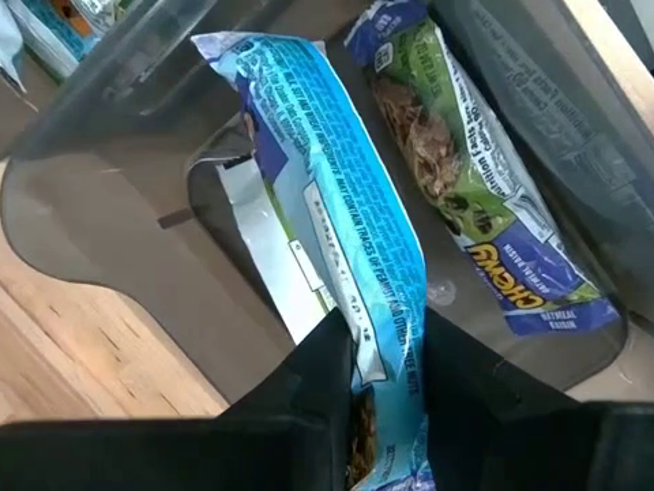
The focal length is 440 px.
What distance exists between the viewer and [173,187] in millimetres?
193

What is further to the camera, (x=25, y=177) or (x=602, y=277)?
(x=602, y=277)

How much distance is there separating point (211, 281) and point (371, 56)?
0.116 m

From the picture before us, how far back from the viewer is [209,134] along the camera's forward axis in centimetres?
18.4

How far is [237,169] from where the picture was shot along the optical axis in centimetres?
17.3

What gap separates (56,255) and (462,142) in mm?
133

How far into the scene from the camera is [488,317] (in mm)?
182

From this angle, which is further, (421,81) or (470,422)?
(421,81)

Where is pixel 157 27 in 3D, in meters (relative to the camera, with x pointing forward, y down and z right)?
(0.106, -0.052, -0.041)

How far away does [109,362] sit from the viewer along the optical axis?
8.61 inches

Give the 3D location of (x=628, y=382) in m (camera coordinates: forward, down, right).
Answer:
(0.179, 0.057, 0.125)

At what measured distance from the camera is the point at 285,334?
0.201 m

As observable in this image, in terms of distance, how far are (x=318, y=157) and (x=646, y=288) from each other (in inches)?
5.58

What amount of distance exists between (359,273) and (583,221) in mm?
120

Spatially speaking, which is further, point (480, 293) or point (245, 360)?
point (245, 360)

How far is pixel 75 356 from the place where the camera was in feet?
0.725

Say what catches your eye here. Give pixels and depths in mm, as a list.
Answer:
- green-and-blue bar (480, 205): 153 mm
- light-blue granola bar (330, 205): 93 mm

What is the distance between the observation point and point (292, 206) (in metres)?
0.102
